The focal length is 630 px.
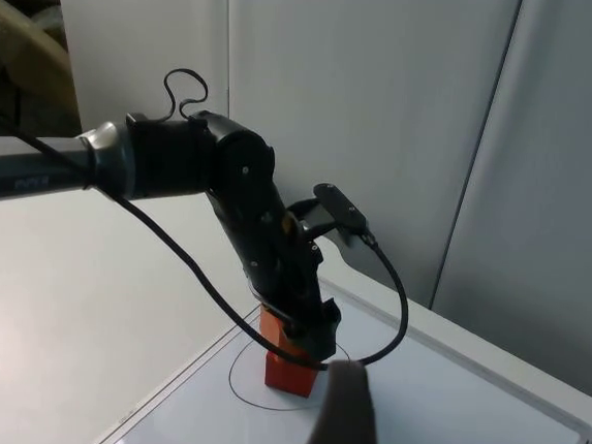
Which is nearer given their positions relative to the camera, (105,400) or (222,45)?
(105,400)

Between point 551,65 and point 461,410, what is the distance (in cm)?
36.9

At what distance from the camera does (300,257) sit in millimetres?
529

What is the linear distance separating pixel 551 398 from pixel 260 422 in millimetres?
327

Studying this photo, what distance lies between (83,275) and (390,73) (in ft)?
1.497

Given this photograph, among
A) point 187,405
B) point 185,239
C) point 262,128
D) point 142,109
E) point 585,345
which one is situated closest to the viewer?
point 187,405

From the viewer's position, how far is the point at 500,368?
2.405 ft

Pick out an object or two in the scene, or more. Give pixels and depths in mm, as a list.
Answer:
- red cube (289, 374): 659 mm

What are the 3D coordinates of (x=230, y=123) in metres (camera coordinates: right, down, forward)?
(-0.048, -0.073, 0.469)

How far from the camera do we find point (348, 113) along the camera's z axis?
0.827 m

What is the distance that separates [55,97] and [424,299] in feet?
4.745

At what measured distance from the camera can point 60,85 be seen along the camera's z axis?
1868mm

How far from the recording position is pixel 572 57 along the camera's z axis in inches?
24.40

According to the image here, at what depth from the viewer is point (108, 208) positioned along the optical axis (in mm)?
916

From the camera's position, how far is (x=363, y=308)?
788 mm

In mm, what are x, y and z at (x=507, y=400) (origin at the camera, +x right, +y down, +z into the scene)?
(232, 196, 693)

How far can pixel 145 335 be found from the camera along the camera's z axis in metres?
0.730

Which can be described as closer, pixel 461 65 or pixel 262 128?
pixel 461 65
